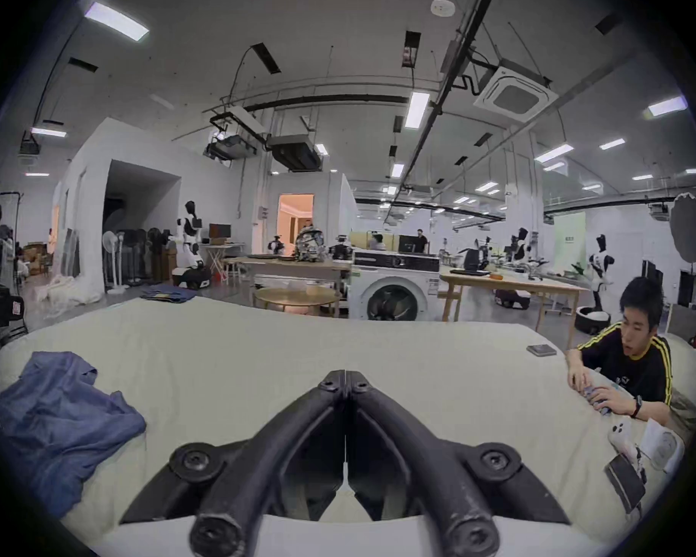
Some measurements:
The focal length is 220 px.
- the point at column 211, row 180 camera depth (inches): 183
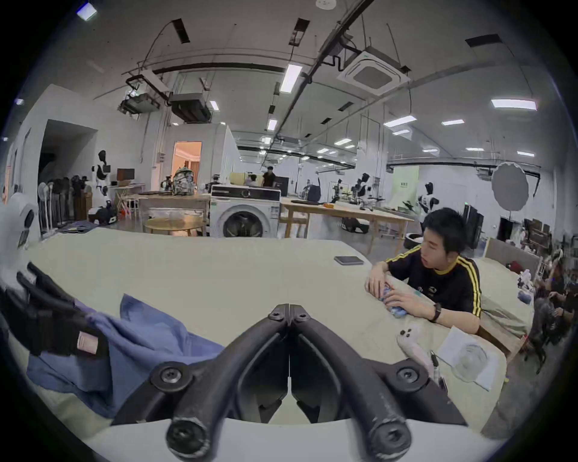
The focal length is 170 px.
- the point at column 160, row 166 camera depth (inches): 189
